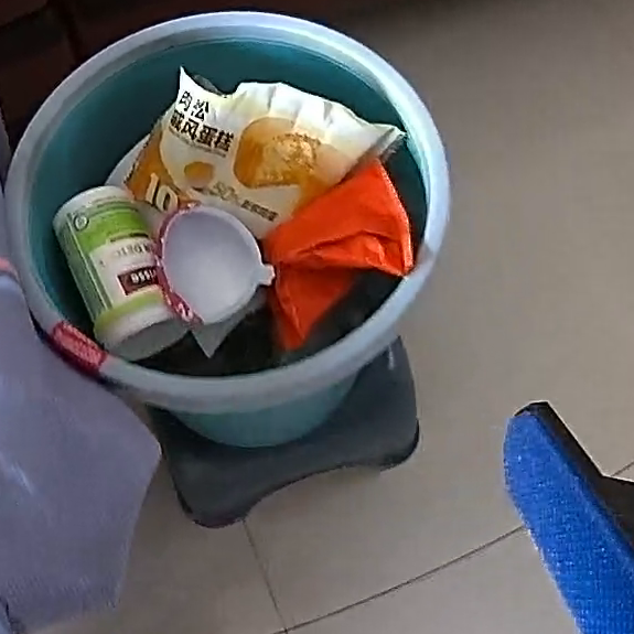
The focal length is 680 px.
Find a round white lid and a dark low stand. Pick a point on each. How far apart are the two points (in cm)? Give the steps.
Round white lid: at (202, 267), depth ≈ 35.2 cm
Dark low stand: at (293, 476), depth ≈ 57.8 cm
Offset in the image plane ≈ 21.5 cm
Depth offset = 57.8 - 35.2 = 22.6 cm
Total distance = √(offset in the image plane² + depth offset²) = √(21.5² + 22.6²) = 31.2 cm
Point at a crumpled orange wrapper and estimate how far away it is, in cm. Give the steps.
Pixel: (345, 243)
Opposite edges: (268, 299), (404, 205)
Size in the image = √((404 - 268)² + (299 - 205)²) = 165 px
Physical size ≈ 8.2 cm
Distance = focal length · physical size / size in the image = 680 · 8.2 / 165 = 33.8 cm
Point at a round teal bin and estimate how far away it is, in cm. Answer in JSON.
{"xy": [405, 176], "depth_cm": 36.5}
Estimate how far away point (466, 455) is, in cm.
67.0
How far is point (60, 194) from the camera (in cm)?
39.5
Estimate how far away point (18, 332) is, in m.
0.258
